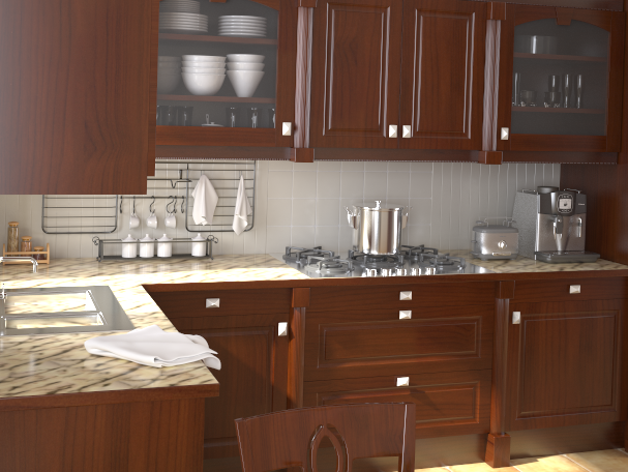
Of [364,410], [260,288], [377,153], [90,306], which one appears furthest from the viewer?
[377,153]

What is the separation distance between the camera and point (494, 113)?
3.87 m

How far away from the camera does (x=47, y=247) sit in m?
3.70

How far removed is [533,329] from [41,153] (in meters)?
2.55

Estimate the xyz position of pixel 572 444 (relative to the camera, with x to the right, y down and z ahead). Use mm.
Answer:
(1123, 898, 4136)

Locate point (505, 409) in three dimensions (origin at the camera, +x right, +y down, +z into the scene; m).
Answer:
(0.80, 0.72, 3.97)

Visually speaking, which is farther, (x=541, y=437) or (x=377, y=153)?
(x=541, y=437)

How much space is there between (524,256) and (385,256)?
681 mm

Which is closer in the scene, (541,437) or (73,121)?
(73,121)

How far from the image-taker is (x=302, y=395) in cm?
364

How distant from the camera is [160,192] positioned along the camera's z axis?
3932 mm

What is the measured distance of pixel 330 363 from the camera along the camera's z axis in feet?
12.1

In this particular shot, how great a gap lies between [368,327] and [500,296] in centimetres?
58

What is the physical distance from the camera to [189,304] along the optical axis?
11.3 feet

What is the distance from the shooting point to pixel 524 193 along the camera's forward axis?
14.0 ft

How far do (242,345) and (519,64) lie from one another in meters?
1.68

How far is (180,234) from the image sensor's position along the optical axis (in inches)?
157

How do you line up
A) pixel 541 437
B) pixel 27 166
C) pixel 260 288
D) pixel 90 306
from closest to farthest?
pixel 27 166, pixel 90 306, pixel 260 288, pixel 541 437

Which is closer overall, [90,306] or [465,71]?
[90,306]

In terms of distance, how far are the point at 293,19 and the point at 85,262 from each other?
1297 mm

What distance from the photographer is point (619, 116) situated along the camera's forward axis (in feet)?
13.5

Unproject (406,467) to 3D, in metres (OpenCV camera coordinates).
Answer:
(0.16, 0.41, 1.68)

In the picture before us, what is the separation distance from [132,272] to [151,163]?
4.97 feet
